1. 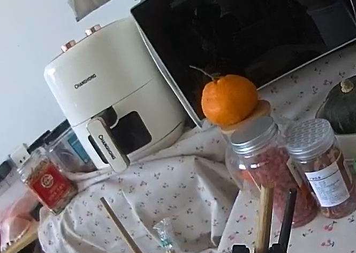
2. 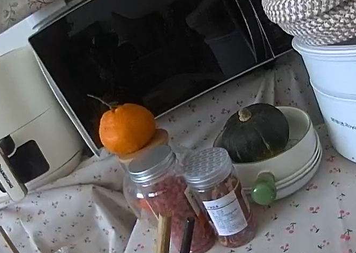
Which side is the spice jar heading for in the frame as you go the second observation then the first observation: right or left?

Right.

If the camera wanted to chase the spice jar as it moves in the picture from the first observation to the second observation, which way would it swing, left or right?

Left.

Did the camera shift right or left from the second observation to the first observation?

Left.

